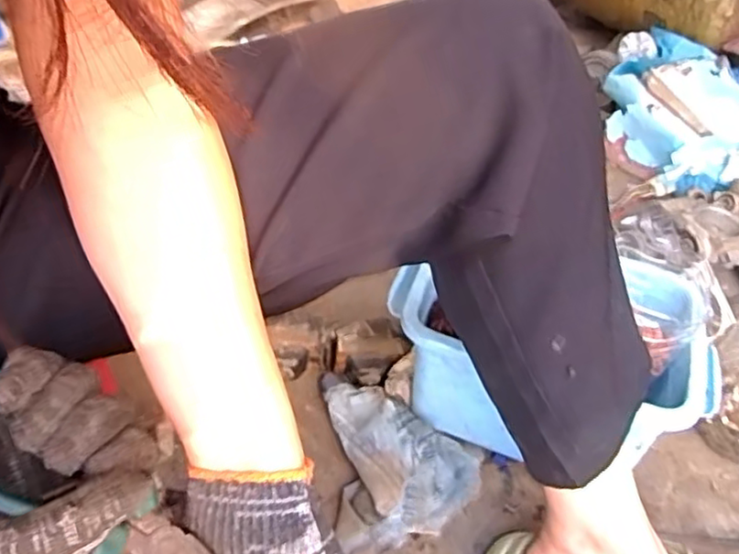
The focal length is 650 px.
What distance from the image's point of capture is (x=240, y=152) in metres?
0.35

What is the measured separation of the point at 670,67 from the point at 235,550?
1.00 metres

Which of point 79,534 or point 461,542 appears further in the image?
point 461,542

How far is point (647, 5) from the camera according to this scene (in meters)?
1.14

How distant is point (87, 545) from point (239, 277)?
0.453 ft

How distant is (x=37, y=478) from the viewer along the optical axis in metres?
0.31

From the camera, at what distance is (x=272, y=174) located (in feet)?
1.16

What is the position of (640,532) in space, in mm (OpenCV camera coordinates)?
(202, 188, 493)

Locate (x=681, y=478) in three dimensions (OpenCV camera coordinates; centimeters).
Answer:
(31.9, 20.3, 67.1)

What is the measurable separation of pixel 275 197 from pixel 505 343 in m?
0.18

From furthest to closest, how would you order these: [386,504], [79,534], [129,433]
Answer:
[386,504] > [129,433] > [79,534]

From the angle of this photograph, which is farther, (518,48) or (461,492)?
(461,492)

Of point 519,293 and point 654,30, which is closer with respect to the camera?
point 519,293

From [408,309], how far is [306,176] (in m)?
0.27

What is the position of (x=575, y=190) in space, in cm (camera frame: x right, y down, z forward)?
(12.8, -5.4, 39.8)

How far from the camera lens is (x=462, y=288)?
0.43 metres

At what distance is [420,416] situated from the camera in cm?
67.0

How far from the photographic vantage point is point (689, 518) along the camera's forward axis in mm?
640

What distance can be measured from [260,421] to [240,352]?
0.121ft

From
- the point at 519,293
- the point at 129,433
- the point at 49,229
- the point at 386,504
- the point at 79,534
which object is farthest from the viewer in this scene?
the point at 386,504

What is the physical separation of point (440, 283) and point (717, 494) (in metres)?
0.41

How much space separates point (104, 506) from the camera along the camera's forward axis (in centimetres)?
28.5

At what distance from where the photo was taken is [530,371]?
429mm
